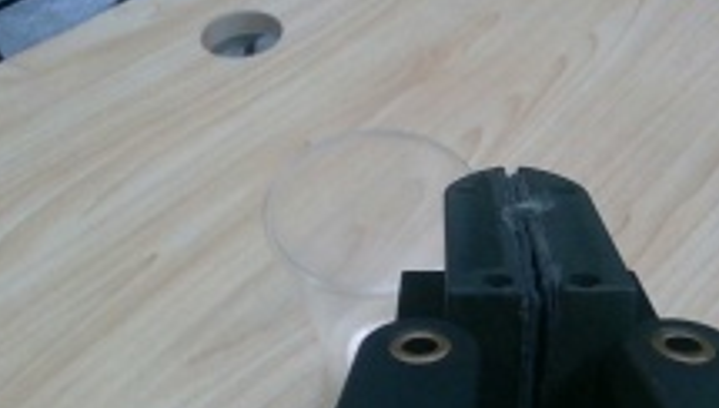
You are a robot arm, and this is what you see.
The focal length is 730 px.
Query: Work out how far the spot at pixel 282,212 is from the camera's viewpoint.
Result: I'd say 0.246 metres.
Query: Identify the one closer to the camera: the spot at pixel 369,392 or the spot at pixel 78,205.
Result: It looks like the spot at pixel 369,392 is nearer.
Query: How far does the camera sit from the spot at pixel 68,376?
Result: Close to 0.312 metres.
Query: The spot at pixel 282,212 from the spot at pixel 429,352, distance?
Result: Best guess: 0.173 metres.
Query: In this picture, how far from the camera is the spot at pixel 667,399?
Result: Looks like 0.063 metres.
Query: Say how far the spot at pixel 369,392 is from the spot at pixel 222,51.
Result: That's roughly 0.423 metres.
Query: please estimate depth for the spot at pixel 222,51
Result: Looks like 0.467 metres.
